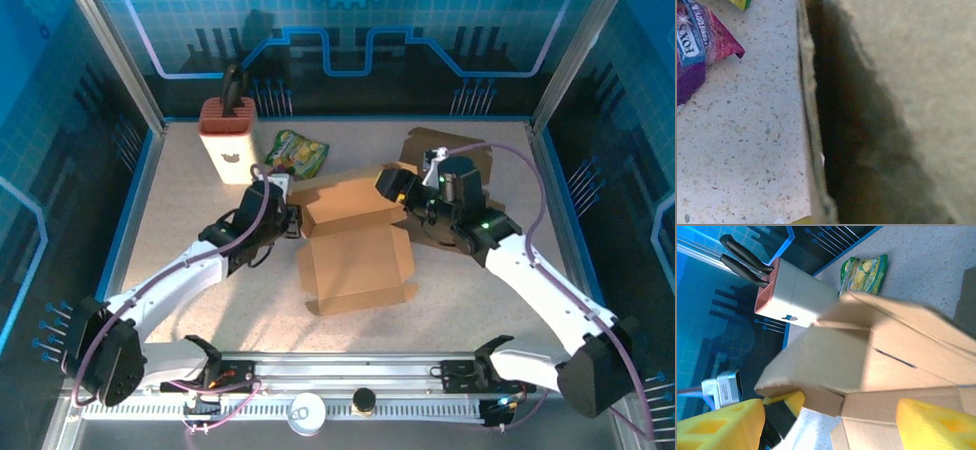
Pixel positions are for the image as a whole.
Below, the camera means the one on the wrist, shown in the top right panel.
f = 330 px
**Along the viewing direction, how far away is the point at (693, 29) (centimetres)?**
24.3 centimetres

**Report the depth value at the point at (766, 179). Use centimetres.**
24.9 centimetres

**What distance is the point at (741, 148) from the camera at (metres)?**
0.253 metres

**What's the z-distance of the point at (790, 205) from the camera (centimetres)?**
24.7 centimetres

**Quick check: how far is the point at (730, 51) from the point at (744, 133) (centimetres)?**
6.5 centimetres

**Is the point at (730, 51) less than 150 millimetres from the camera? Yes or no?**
No

